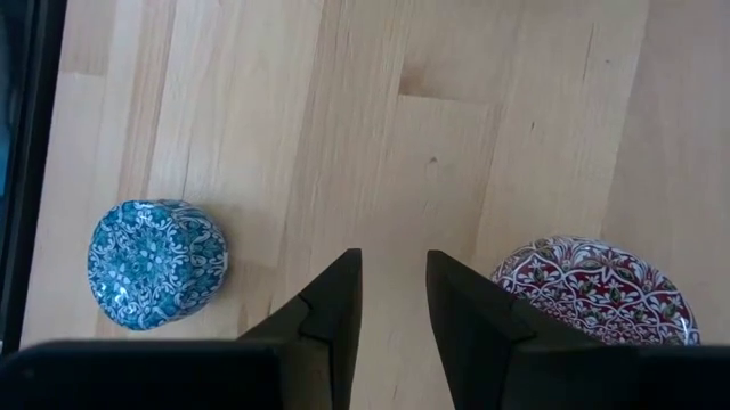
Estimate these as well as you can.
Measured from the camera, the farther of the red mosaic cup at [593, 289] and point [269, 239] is point [269, 239].
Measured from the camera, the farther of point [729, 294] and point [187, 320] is point [187, 320].
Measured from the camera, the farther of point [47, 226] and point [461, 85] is point [47, 226].
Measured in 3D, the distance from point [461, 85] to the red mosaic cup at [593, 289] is 9.4 centimetres.
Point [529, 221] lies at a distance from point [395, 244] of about 5.6 centimetres.
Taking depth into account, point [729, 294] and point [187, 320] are 23.5 centimetres apart.
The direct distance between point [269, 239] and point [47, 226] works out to 16.0 centimetres.
